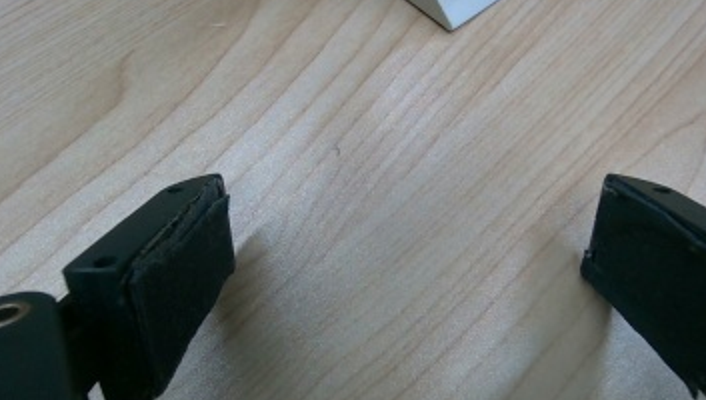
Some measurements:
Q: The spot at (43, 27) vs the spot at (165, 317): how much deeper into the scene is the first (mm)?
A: About 68 millimeters
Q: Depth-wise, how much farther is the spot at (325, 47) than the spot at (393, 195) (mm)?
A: About 21 millimeters
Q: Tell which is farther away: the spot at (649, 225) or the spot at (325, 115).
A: The spot at (325, 115)
